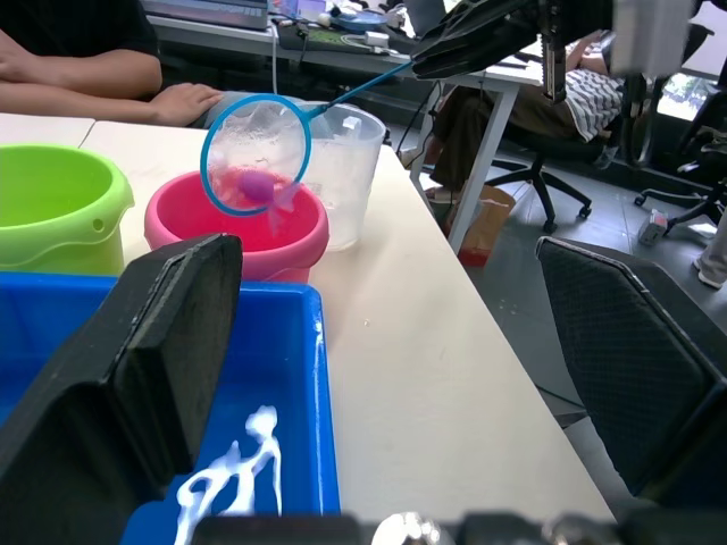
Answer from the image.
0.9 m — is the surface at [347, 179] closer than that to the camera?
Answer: Yes.
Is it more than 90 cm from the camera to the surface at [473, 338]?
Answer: No.
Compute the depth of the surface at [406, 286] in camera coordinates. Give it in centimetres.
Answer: I'd estimate 41.4 cm.
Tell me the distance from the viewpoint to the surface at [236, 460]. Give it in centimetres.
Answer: About 22.9 cm.
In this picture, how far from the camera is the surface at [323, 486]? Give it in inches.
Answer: It's about 6.6 in away.
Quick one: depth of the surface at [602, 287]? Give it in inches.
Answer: Close to 3.0 in.
